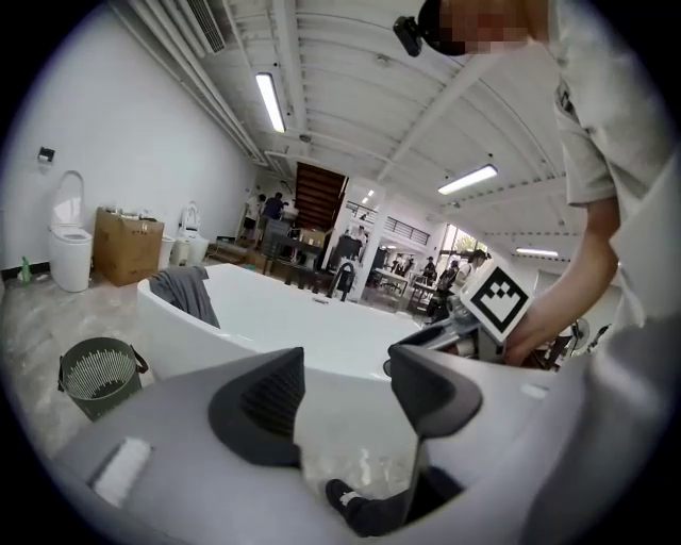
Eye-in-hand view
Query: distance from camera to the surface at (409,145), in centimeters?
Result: Somewhere near 183.5cm.
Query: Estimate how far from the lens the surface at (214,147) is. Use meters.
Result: Somewhere near 1.962m.
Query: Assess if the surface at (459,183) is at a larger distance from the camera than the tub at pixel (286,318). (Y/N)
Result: Y
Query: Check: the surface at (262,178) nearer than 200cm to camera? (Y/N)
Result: N
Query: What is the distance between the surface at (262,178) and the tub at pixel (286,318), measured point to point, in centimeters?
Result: I'd say 485.7cm.
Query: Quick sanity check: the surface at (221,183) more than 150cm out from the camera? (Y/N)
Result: Y
